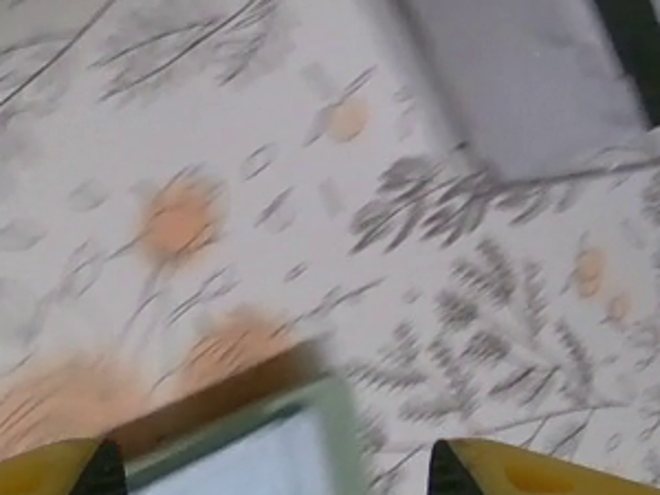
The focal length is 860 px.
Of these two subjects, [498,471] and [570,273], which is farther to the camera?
[570,273]

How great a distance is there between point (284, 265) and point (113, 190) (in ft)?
0.148

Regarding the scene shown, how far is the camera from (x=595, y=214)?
25.9 cm

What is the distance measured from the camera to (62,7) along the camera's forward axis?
0.523 ft

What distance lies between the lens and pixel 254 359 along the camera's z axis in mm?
195

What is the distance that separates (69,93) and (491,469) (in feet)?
0.375

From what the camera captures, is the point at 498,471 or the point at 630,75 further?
the point at 630,75

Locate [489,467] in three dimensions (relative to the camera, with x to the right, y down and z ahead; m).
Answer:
(0.015, 0.020, 0.084)

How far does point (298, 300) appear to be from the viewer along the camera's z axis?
200 mm

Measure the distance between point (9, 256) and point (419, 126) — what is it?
0.344ft

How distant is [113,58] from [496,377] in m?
0.137

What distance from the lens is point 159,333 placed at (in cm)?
18.0

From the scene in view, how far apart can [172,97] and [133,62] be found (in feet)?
0.037

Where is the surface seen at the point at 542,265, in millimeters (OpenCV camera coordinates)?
(59, 4, 248)

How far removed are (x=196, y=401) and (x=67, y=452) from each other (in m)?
0.103

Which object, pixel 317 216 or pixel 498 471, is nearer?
pixel 498 471

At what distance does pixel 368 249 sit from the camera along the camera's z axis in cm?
21.1

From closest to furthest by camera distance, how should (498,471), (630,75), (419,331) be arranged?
(498,471) → (630,75) → (419,331)

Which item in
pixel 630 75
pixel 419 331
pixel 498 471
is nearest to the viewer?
pixel 498 471

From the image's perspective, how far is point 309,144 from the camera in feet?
0.646

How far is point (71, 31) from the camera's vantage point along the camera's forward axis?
0.161 metres

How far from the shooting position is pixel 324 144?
0.200 m

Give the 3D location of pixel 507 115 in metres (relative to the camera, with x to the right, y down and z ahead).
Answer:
(0.044, -0.033, 0.217)
